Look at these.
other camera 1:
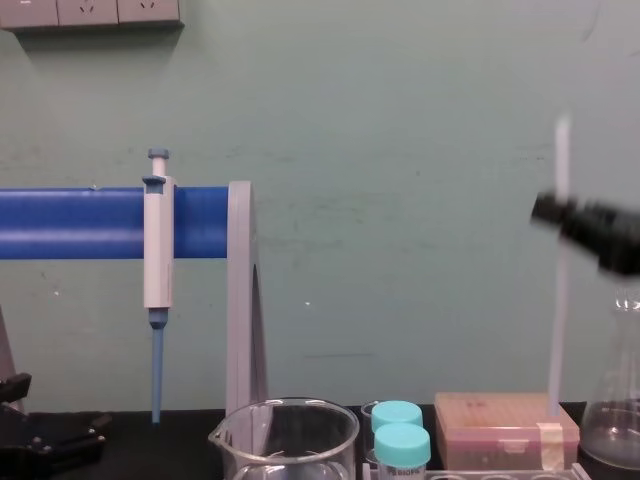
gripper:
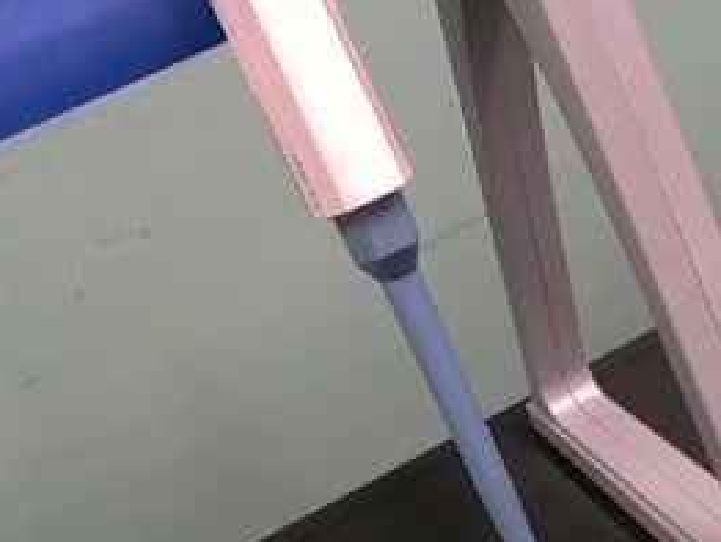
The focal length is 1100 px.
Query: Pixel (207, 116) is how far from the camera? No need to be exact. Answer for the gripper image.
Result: 64 cm from the camera.
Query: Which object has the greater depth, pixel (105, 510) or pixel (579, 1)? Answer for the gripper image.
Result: The more distant is pixel (105, 510).
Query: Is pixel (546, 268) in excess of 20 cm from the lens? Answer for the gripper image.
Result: yes
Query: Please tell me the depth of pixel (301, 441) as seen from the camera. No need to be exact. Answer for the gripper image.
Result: It's about 71 cm away.
